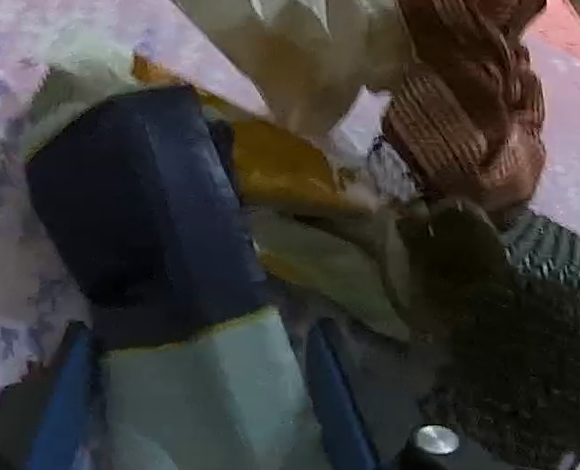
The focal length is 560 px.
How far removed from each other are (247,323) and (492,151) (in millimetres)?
81

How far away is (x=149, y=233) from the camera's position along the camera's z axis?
0.368ft

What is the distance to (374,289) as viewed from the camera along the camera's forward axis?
14.8 centimetres

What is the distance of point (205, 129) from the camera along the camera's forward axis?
12.1cm

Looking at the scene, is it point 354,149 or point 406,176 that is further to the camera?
point 354,149

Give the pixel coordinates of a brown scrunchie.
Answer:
(472, 67)

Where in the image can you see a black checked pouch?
(534, 328)

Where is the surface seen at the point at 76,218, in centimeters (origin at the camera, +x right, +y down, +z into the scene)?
(-4.9, -0.3, 12.1)

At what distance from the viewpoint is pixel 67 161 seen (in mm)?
118

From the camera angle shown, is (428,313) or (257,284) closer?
(257,284)

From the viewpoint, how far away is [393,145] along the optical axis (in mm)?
149

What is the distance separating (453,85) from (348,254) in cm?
5.4

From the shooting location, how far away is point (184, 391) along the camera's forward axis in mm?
106

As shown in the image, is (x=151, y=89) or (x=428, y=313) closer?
(x=151, y=89)

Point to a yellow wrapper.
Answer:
(280, 157)

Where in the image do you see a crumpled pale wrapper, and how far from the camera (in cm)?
[288,22], 13.2 cm

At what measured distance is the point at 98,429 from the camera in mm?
115

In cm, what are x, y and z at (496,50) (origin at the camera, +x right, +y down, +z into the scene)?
(5.8, -4.9, 13.9)

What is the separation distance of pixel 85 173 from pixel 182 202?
0.025 m

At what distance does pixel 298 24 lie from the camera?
0.439ft

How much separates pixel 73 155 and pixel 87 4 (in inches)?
4.62
